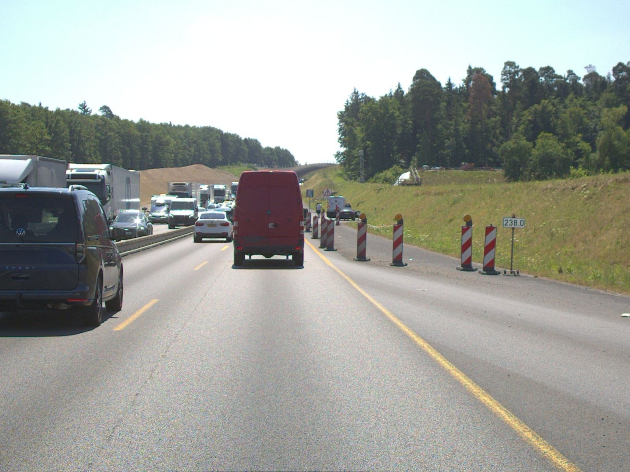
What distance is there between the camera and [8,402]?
34.6 feet

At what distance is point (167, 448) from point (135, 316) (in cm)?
1059

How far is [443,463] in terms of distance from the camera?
8.23 metres

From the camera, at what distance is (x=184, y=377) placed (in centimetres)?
1230

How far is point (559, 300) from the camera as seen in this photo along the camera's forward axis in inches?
940

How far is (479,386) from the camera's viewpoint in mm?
11851

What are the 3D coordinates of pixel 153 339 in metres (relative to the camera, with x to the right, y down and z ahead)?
(-1.90, 1.21, 15.81)

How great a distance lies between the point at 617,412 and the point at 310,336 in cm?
647

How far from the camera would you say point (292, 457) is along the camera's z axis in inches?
328

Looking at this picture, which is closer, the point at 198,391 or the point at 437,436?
the point at 437,436

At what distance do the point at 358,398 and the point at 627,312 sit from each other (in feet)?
35.1

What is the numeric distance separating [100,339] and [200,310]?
448 cm

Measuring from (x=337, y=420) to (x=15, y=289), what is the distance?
7.17m

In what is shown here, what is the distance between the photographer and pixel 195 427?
31.1 ft

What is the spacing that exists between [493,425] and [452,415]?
515mm

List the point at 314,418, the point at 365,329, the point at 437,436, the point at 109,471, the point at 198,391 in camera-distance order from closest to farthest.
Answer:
the point at 109,471 < the point at 437,436 < the point at 314,418 < the point at 198,391 < the point at 365,329

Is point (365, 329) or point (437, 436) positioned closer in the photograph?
point (437, 436)

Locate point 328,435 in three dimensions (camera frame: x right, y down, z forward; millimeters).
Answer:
(96, 1357, 9226)

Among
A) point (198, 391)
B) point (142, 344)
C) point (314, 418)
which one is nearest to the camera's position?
point (314, 418)

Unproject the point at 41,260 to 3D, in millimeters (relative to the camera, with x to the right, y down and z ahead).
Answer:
(-3233, 291, 15884)

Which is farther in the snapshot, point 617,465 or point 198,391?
point 198,391

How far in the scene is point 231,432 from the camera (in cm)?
936

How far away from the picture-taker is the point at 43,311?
1651 cm
